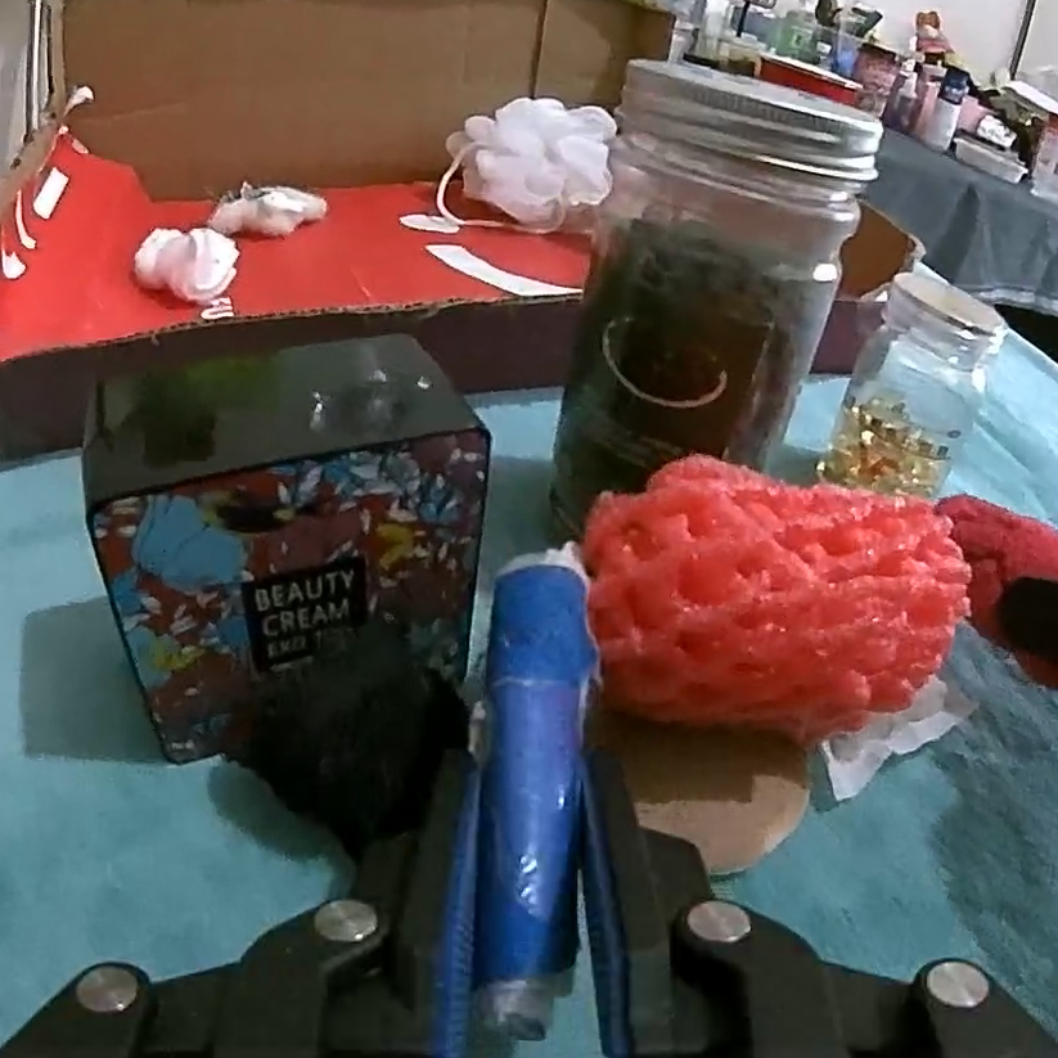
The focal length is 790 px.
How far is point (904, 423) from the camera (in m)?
0.224
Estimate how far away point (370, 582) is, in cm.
14.1
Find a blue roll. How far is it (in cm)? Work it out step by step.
Pixel: (543, 657)
Endpoints: (479, 789), (582, 796)
Span in pixels = sqrt((582 - 479)^2 + (796 - 789)^2) = 103 px
True span: about 1.4 cm
Depth = focal length * true span / span in pixels = 790 * 1.4 / 103 = 10.7 cm
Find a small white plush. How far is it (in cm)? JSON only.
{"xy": [187, 262], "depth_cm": 27.8}
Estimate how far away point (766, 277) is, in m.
0.148
